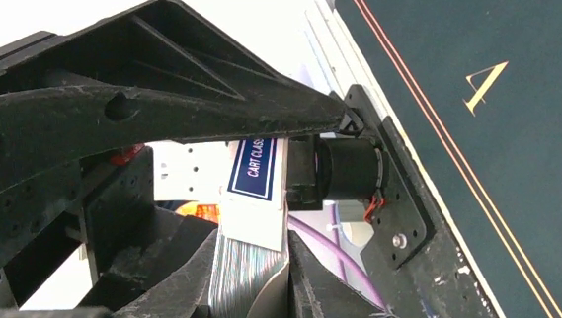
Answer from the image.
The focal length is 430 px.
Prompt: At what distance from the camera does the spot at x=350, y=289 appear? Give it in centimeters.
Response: Approx. 9.1 cm.

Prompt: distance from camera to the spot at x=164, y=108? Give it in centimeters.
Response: Approx. 12.0 cm.

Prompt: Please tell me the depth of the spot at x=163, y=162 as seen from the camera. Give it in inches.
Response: Approx. 14.9 in.

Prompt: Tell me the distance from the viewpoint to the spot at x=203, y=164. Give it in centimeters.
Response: Approx. 37.8 cm.

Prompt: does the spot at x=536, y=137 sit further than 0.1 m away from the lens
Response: Yes.

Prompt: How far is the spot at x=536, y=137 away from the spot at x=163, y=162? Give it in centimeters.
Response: Approx. 28.6 cm.

